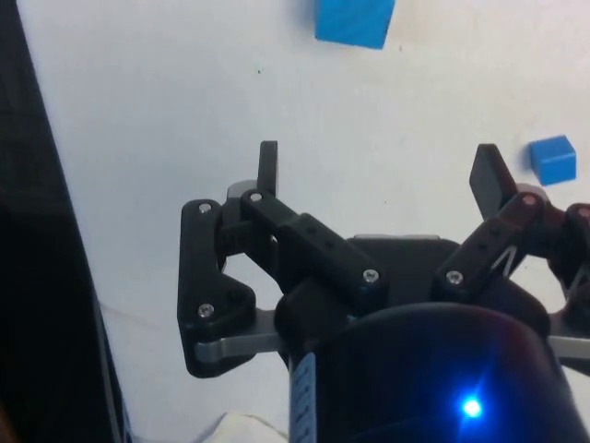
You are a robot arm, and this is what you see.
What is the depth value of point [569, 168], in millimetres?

478 millimetres, roughly.

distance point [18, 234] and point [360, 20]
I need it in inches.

~57.3 inches

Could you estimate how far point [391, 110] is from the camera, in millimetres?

477 millimetres, roughly.

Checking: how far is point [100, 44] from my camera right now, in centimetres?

Point [100, 44] sits about 44.6 centimetres away.

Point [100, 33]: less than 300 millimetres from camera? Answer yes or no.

No

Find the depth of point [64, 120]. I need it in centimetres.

Depth: 48.9 centimetres.

